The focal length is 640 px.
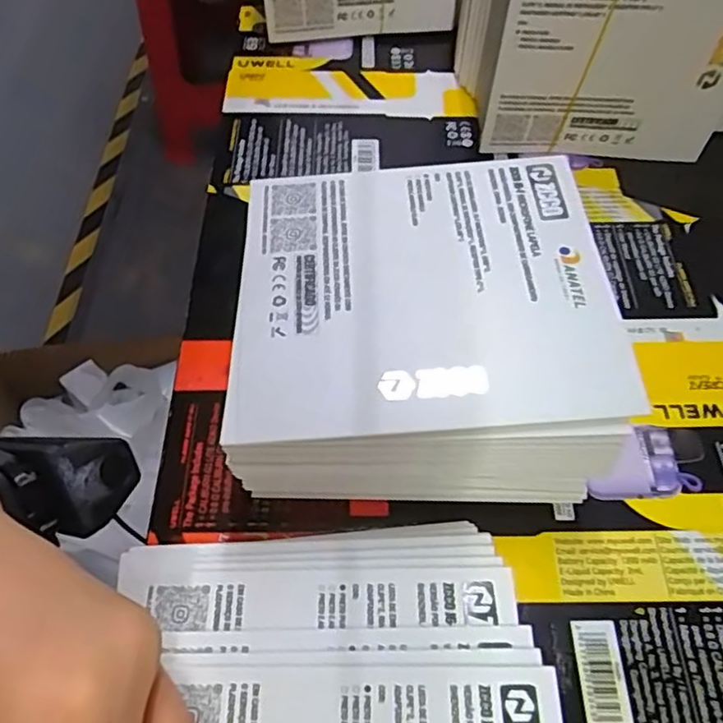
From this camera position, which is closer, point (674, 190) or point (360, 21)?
point (674, 190)

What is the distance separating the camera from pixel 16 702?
129 millimetres

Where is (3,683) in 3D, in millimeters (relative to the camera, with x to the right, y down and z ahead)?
(-72, 65, 130)

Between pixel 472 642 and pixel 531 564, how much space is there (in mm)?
43

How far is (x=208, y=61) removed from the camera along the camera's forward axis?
1.698 meters

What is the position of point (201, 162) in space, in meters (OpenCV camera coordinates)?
(-0.363, -0.452, 1.463)

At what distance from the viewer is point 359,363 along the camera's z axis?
0.199 metres

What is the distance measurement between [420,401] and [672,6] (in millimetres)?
207

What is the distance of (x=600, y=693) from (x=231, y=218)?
0.809ft

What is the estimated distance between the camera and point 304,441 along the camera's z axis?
0.190m

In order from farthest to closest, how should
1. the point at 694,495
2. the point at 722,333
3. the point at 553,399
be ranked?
the point at 722,333, the point at 694,495, the point at 553,399

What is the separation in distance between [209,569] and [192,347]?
10.1cm

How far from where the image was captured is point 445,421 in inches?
7.40

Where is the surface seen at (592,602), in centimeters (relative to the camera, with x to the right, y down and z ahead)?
(7.8, 8.1, 21.6)

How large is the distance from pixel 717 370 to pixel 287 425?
0.604ft

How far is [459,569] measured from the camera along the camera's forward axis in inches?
8.05

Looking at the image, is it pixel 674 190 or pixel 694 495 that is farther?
pixel 674 190

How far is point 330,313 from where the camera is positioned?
0.210 meters

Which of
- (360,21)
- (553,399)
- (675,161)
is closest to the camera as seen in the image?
(553,399)

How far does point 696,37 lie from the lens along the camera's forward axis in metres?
0.275

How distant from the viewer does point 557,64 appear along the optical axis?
0.291 meters

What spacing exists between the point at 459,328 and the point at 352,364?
36 millimetres
